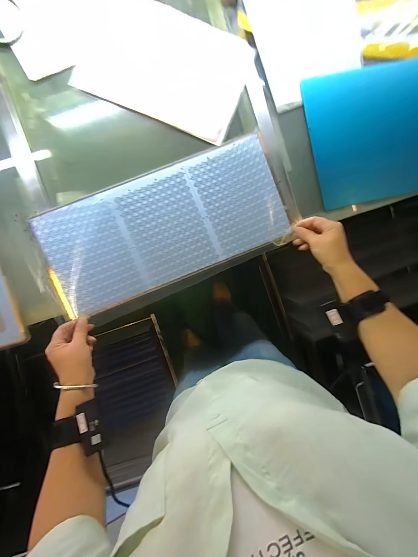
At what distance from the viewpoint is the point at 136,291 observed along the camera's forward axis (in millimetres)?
500

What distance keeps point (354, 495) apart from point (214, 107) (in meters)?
0.631

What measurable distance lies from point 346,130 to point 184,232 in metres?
0.558

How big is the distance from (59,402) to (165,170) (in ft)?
1.523

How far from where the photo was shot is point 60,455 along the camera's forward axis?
0.338 m

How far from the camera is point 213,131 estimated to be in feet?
1.655

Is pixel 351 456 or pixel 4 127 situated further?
pixel 4 127

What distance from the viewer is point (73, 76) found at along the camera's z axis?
1.577ft

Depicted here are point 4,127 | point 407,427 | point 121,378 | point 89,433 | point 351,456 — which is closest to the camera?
point 351,456

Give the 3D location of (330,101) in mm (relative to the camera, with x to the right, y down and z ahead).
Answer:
(307, -449, 603)

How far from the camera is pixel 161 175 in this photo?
1.645 ft

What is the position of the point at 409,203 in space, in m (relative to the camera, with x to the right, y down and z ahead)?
(0.901, -0.337, 1.068)

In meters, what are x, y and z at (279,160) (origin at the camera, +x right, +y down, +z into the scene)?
(0.152, -0.257, 0.516)

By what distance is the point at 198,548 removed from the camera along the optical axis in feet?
0.566

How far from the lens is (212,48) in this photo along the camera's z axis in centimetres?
49.5

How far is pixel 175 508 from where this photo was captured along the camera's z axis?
20.1cm

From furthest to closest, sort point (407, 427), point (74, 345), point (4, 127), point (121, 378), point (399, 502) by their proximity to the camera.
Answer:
1. point (121, 378)
2. point (4, 127)
3. point (74, 345)
4. point (407, 427)
5. point (399, 502)

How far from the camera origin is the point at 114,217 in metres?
0.498

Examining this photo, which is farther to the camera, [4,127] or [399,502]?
[4,127]

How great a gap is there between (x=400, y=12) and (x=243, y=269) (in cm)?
90.8

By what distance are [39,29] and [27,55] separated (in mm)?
55

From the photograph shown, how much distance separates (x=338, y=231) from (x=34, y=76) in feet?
2.180

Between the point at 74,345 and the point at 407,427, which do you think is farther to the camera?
the point at 74,345
